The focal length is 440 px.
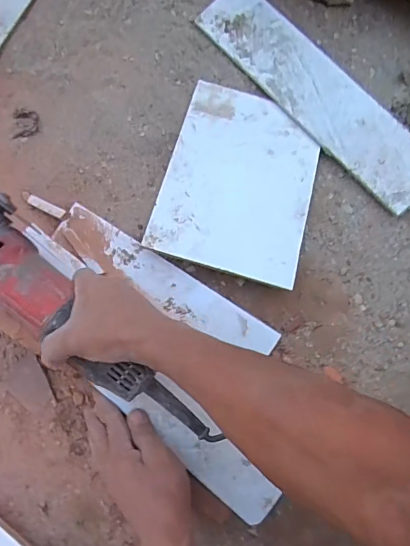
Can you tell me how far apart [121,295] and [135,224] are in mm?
206

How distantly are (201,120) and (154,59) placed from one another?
126 mm

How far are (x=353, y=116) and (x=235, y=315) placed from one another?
298mm

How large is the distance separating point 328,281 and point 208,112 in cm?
26.7

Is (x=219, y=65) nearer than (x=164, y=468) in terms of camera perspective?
No

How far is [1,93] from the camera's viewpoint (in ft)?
1.958

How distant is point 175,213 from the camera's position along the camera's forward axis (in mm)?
519

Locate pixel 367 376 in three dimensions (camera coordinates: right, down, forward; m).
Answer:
(0.194, 0.123, 0.520)

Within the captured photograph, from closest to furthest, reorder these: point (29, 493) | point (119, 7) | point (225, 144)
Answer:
point (29, 493) < point (225, 144) < point (119, 7)

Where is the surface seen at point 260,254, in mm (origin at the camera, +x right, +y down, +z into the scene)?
(66, -22, 515)

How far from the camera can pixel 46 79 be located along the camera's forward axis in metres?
0.600

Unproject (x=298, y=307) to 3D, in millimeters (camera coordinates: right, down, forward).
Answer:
(116, 42, 540)

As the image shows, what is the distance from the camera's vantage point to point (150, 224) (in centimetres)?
51.4

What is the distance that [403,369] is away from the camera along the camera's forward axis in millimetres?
521

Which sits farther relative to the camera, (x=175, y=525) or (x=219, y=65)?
(x=219, y=65)

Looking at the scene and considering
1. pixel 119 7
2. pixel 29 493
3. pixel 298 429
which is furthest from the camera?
pixel 119 7

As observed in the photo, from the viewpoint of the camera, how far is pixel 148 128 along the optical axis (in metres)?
0.575

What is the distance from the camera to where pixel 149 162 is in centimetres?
57.3

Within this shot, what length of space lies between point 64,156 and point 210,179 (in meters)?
0.200

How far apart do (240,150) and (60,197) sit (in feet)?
0.794

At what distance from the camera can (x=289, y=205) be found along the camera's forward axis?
0.537m

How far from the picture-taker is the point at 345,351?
20.76 inches

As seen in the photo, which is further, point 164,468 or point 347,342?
point 347,342
